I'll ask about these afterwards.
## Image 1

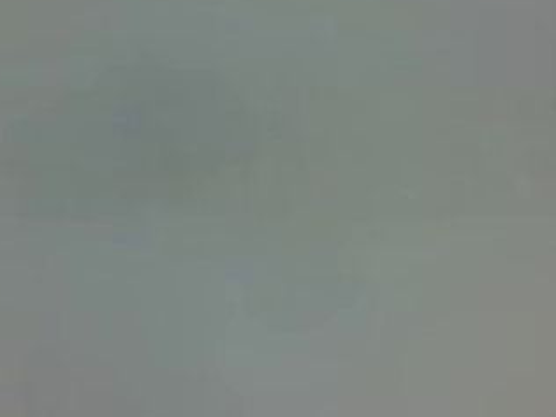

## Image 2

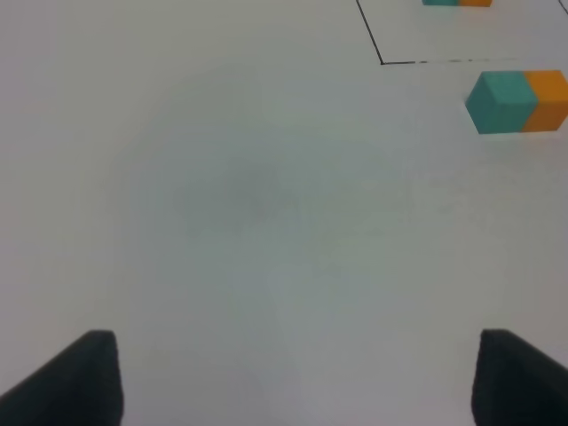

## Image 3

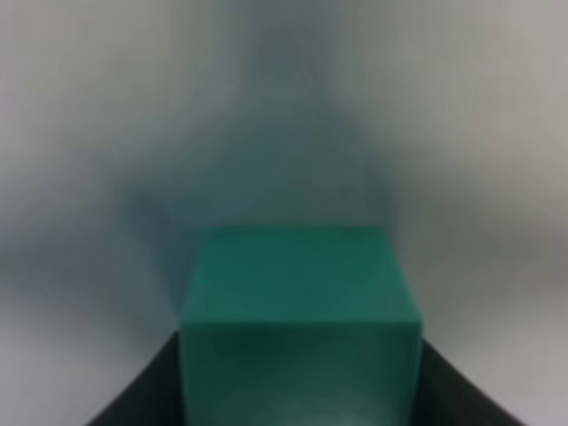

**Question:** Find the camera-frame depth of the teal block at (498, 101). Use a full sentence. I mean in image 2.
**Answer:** The teal block at (498, 101) is at a depth of 46.8 cm.

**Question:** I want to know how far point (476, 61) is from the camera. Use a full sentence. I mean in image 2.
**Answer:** The z-distance from the camera to point (476, 61) is 55.9 cm.

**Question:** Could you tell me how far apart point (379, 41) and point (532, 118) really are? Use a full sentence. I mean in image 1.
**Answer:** The straight-line distance between point (379, 41) and point (532, 118) is 7.4 cm.

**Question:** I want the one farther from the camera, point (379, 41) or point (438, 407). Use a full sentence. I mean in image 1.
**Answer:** As for point (379, 41) and point (438, 407), the farther away is point (379, 41).

